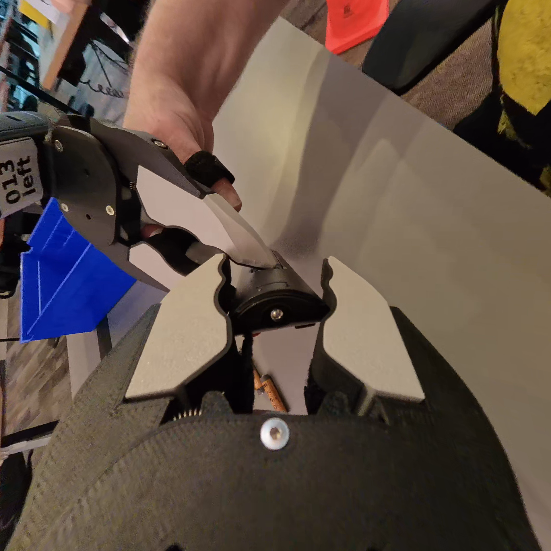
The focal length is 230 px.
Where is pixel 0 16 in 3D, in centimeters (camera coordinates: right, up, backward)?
(-421.9, 397.7, -354.9)

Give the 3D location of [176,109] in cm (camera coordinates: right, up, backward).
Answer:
(-6.6, 11.1, -15.4)

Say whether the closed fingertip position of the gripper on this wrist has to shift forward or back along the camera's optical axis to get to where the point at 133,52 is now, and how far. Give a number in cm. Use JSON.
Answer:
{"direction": "forward", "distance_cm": 112.3}

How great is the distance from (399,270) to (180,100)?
213 mm

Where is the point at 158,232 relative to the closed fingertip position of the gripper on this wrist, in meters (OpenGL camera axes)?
(-0.084, 0.021, -0.022)

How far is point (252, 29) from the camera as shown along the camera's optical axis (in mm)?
182

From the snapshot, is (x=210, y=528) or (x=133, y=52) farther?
(x=133, y=52)

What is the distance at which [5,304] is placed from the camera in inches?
154.50

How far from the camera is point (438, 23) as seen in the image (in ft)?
0.691

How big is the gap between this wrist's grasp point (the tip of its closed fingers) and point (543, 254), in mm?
182

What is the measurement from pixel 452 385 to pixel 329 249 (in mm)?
186

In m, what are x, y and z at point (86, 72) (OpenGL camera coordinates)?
(-2.774, 2.976, -3.389)

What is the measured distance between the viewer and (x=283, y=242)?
0.270 m

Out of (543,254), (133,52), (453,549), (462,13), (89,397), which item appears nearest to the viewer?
(453,549)

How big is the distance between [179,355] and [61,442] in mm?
29

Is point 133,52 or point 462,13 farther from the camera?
point 133,52

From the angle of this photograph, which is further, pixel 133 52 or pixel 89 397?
pixel 133 52

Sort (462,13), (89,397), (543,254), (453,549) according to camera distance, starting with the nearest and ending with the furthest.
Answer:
1. (453,549)
2. (89,397)
3. (543,254)
4. (462,13)

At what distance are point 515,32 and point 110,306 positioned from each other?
609mm

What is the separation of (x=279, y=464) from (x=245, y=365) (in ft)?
0.179

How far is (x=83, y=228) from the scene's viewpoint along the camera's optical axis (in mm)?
159

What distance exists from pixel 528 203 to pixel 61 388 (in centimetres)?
336.6

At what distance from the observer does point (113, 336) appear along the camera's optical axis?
44.1cm

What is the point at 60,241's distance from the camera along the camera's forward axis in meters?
0.497

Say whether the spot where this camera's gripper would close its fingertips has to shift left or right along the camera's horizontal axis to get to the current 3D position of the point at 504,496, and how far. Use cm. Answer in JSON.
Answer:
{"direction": "right", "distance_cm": 4.3}

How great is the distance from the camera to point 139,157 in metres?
0.123

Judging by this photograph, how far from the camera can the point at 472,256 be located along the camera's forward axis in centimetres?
17.7
